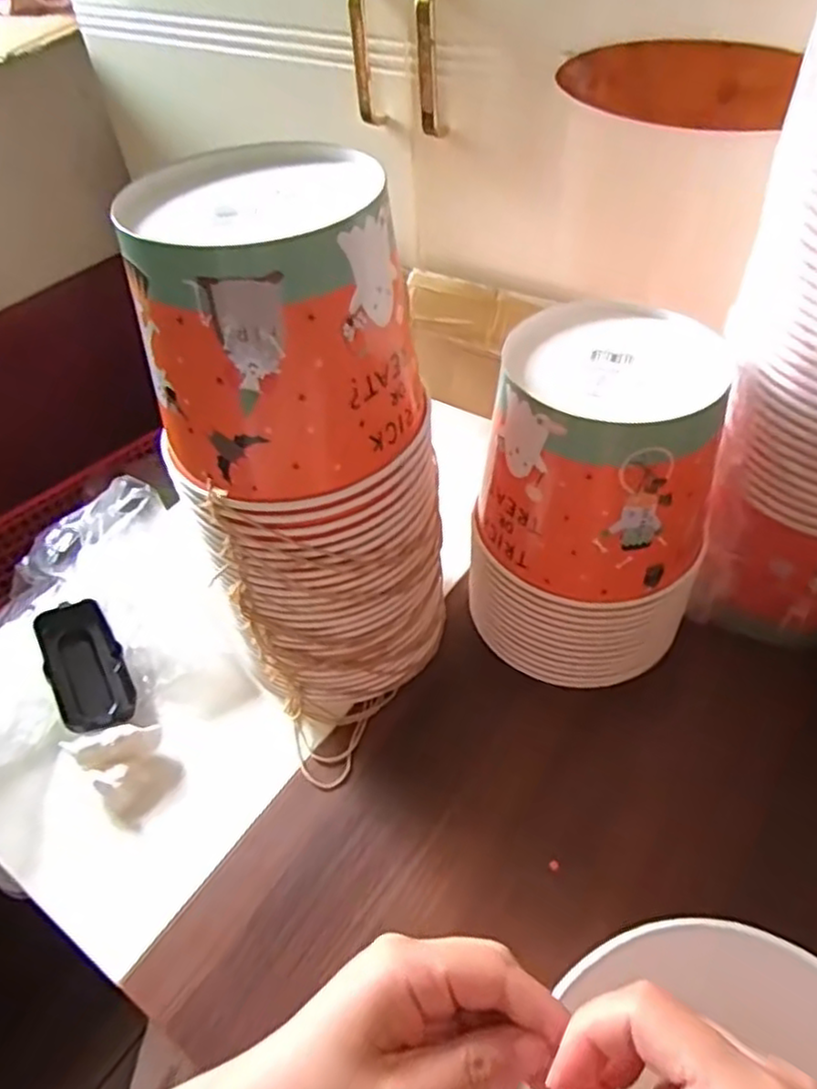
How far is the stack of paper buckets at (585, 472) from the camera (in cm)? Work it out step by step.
Endpoints: (626, 305), (560, 687)
Physical size ≈ 26.6 cm
Size in the image = √((626 - 560)² + (687 - 305)²) = 388 px
Focal length ≈ 700 px
Distance = focal length · physical size / size in the image = 700 · 26.6 / 388 = 48.0 cm
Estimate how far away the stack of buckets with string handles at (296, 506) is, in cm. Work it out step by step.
Endpoints: (202, 153), (336, 787)
Physical size ≈ 40.5 cm
Size in the image = √((336 - 202)² + (787 - 153)²) = 648 px
Distance = focal length · physical size / size in the image = 700 · 40.5 / 648 = 43.8 cm
